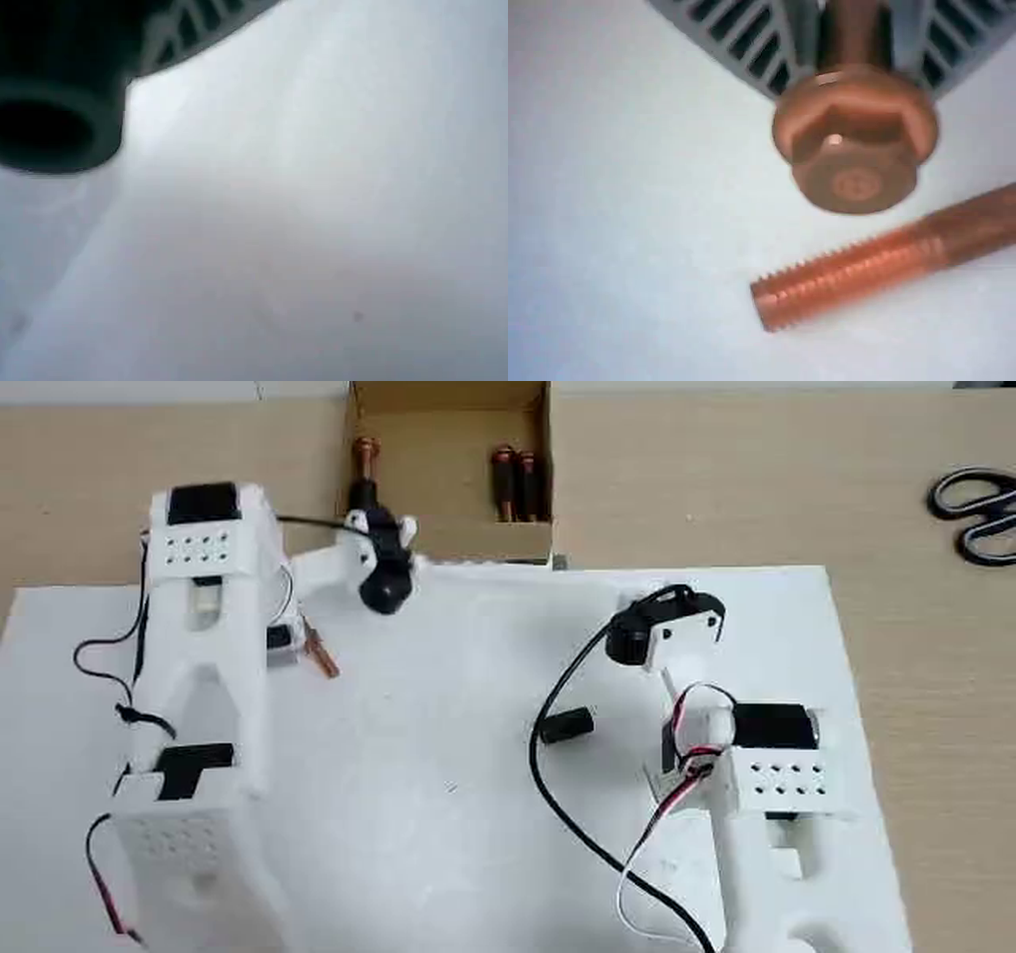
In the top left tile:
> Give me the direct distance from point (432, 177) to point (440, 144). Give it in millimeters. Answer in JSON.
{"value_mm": 13}
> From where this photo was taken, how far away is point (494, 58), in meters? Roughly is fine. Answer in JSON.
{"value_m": 0.15}
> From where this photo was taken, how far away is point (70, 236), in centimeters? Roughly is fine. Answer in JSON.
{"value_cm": 16}
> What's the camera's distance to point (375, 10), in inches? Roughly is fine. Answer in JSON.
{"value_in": 6}
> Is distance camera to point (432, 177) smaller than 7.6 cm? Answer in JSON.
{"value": false}
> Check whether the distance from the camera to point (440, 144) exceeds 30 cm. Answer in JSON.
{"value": false}
